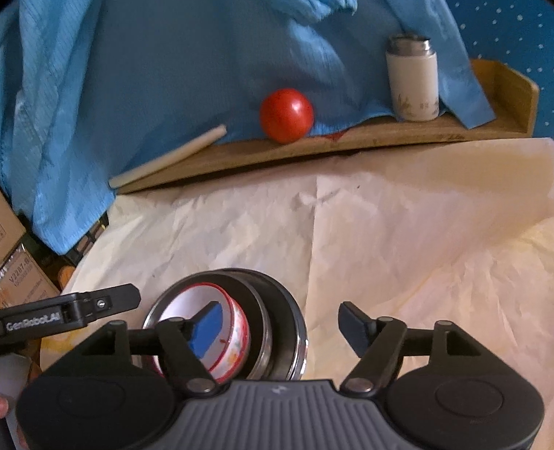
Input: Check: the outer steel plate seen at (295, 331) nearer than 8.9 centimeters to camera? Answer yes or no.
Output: No
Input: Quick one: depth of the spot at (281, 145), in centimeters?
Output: 35 centimeters
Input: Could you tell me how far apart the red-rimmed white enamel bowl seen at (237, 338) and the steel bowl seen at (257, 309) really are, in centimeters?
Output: 3 centimeters
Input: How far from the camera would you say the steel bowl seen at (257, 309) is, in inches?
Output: 8 inches
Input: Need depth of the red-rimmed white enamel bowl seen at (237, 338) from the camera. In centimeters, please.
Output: 18 centimeters
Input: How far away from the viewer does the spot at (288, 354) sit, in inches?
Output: 8 inches
